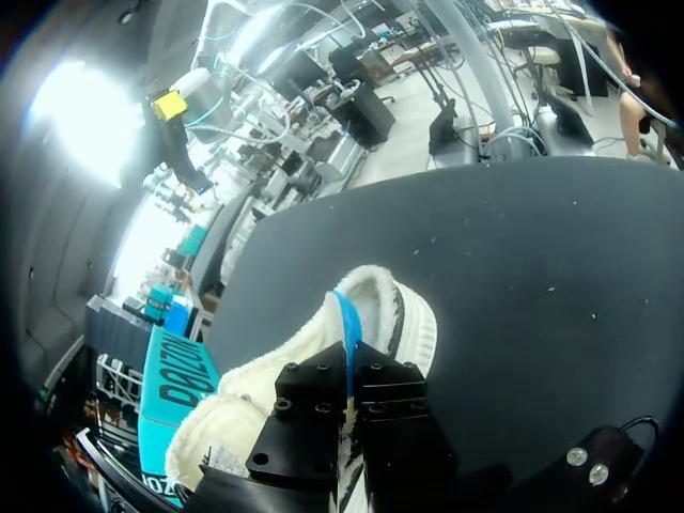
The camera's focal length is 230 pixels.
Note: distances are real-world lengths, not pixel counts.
Query: Distance from the spot at pixel (241, 310) to the spot at pixel (328, 155)? A rough figure will do.
Result: 1.7 m
Query: Checking: how far is the spot at pixel (408, 327) from the spot at pixel (191, 250)? A rough figure will do.
Result: 2.8 m
Query: How far do you reckon the shoe @ (402, 316) is from the spot at pixel (371, 122)? A rough figure will do.
Result: 2.1 m
Query: The spot at pixel (191, 250) — depth? A rough figure will do.
Result: 2.2 m
Query: Distance of the spot at pixel (328, 155) from the lens? A rough figure will do.
Result: 1.8 m
